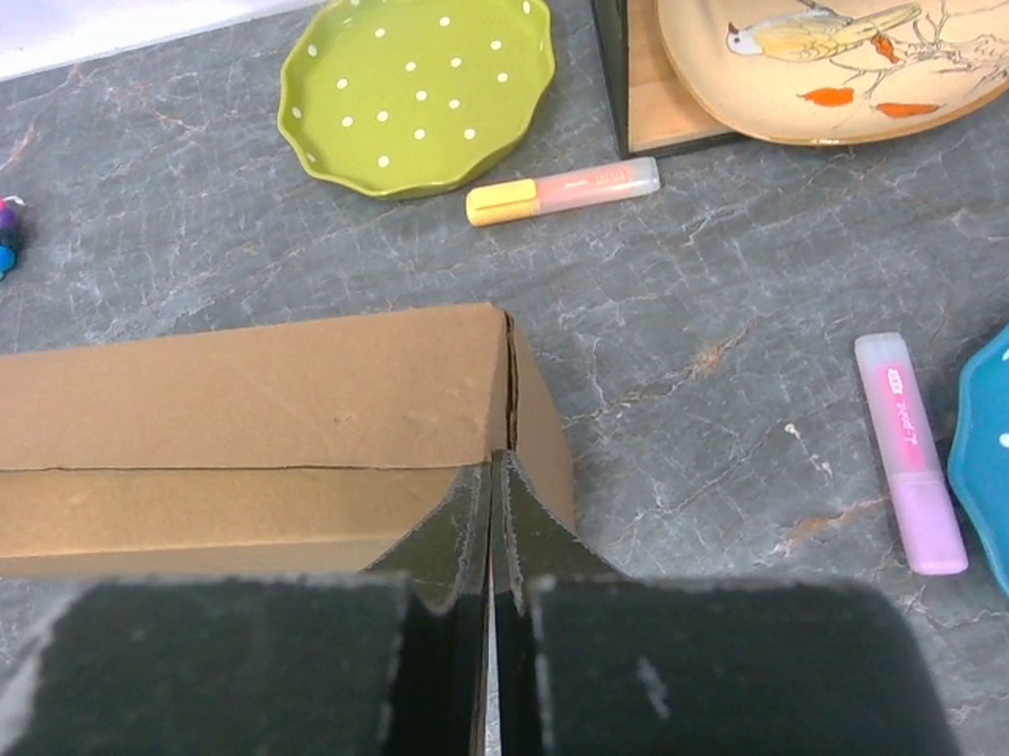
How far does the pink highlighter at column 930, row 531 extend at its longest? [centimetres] Estimated 11.8 centimetres.
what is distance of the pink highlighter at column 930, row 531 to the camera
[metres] Close to 0.279 metres.
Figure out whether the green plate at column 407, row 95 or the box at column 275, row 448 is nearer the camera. The box is closest.
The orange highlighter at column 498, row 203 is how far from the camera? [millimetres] The camera is 376 millimetres from the orange highlighter at column 498, row 203.
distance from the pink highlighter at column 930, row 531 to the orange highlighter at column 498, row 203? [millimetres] Estimated: 283 millimetres.
